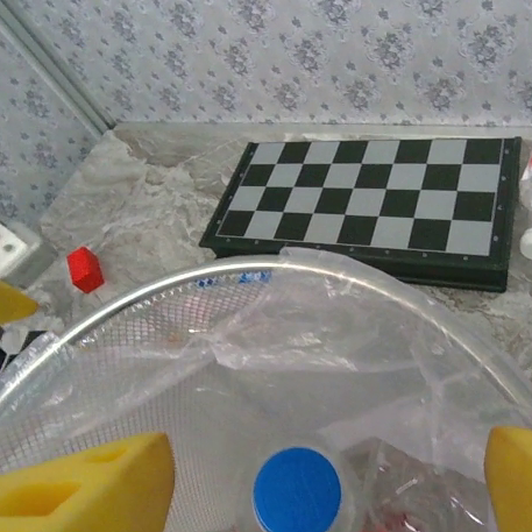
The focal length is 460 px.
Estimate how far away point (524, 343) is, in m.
0.427
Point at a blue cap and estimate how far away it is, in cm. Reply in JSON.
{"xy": [296, 486], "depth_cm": 15.3}
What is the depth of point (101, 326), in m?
0.217
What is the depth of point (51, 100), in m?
0.806
